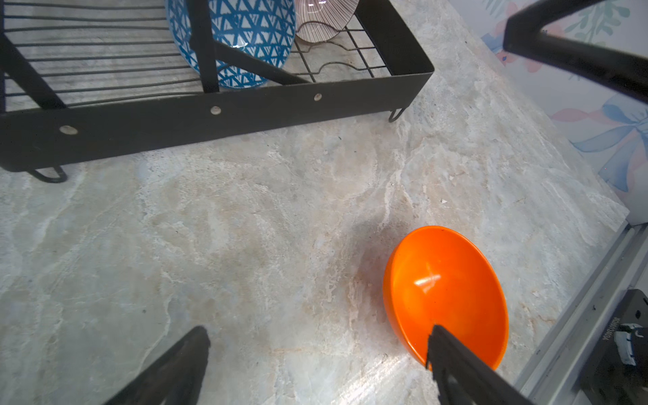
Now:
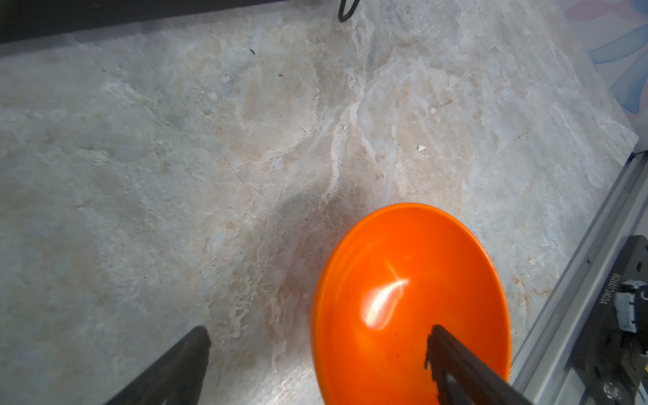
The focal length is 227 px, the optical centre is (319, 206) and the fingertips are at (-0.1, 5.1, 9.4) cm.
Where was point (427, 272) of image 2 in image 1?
[452, 272]
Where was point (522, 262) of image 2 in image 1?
[527, 293]
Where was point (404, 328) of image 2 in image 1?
[437, 310]
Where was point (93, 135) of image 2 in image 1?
[262, 178]
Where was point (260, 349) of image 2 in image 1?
[342, 312]
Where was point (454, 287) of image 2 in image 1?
[470, 285]
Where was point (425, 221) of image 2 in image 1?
[449, 239]
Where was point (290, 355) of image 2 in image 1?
[360, 321]
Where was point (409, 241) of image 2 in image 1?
[440, 250]
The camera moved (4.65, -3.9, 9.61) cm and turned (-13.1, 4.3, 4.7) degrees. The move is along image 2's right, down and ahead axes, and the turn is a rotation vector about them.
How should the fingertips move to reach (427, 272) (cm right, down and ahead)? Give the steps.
Match in image 1: (452, 272)
Lens distortion: small
Without the rotation = (452, 272) rotated by (13.1, -4.3, -4.7) degrees = (429, 207)
Disparity in y = 207 - 272 = -65 px
Pixels from centre = 207 - 206 = 1 px
Depth = (focal length * move down - pixels from centre * move ahead) / disparity = (227 * (-3.9) - 1 * 9.61) / (-65) = (-885.3 - 9.61) / (-65) = -894.91 / (-65) = 13.8 cm
Right of the camera ~ 6.6 cm
Down from the camera ~ 3.7 cm
From the fingertips = (right, down, depth) - fingertips = (6.6, 3.7, 13.8) - (-0.1, 5.1, 9.4) = (6.7, -1.4, 4.4) cm
Between the fingers? no
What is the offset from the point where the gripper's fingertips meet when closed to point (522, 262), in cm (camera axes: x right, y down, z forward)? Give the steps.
Match in image 1: (527, 293)
Lens distortion: small, but non-square pixels can throw off triangulation
Depth by eye ~ 21.8 cm
Right of the camera ~ 19.6 cm
Down from the camera ~ 5.0 cm
From the fingertips = (right, down, depth) - fingertips = (19.6, 5.0, 21.8) - (-0.1, 5.1, 9.4) = (19.7, -0.1, 12.4) cm
Between the fingers? no
